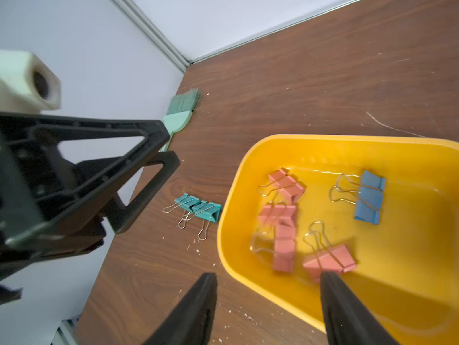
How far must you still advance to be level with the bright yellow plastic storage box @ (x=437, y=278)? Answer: 5.8cm
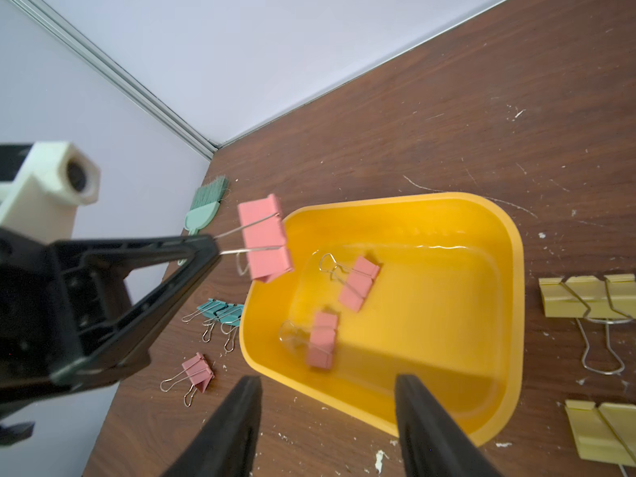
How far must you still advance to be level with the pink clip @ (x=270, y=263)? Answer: 9.4cm
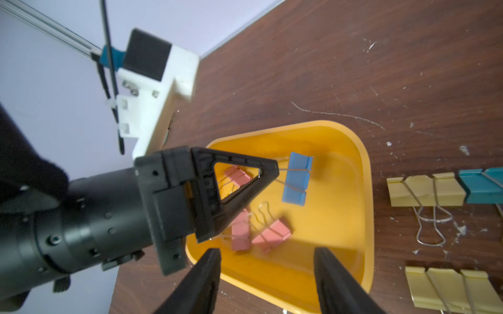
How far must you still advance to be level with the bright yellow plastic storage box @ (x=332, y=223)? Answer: 9.3cm
